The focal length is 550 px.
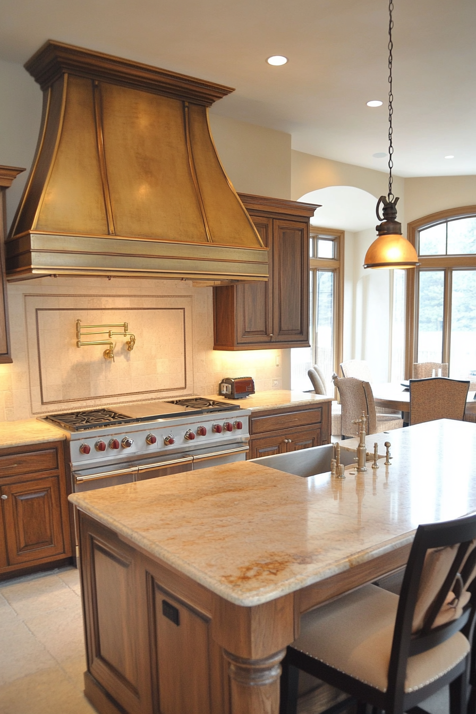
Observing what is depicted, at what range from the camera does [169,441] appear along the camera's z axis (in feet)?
12.4

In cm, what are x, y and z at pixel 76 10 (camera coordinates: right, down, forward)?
(-88, -189, 300)

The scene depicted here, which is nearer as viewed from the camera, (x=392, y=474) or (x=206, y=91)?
(x=392, y=474)

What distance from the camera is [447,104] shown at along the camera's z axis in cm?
458

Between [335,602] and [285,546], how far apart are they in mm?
405

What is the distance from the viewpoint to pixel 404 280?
26.5 ft

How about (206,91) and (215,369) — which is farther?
(215,369)

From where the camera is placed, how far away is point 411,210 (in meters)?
7.56

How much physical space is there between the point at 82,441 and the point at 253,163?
120 inches

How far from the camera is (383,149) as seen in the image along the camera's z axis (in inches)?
234

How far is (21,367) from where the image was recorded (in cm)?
382

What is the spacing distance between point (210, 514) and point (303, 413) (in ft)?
9.33

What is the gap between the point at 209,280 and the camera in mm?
4258

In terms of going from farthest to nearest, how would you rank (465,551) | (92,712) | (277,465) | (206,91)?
(206,91) > (277,465) > (92,712) > (465,551)

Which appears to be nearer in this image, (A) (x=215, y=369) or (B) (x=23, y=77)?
(B) (x=23, y=77)

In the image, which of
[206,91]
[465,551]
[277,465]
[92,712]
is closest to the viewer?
[465,551]

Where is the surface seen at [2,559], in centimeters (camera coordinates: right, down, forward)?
(-141, 121, 329)

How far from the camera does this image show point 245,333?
15.6 feet

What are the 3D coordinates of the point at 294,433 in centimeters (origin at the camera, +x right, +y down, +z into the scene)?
(48, 65, 462)

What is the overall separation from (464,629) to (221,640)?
2.96 feet

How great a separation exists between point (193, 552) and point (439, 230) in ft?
23.2

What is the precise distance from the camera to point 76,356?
4.08 meters

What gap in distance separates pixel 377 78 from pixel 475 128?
1.77 m
